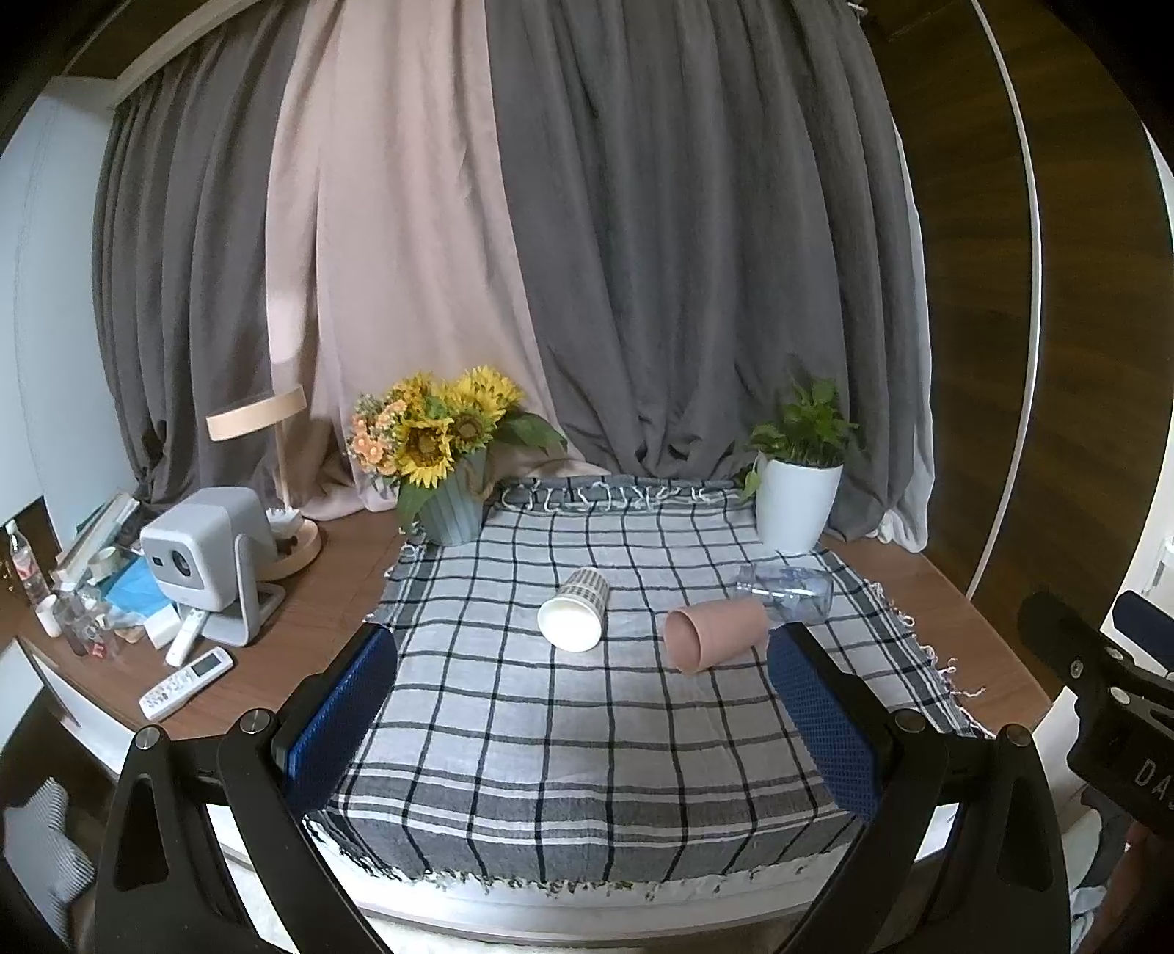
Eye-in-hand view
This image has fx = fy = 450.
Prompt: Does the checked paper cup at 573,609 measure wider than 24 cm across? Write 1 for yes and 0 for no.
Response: 0

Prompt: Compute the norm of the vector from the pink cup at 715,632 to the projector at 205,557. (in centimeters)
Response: Roughly 59.4 cm.

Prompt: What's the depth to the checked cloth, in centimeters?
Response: Roughly 39.2 cm.

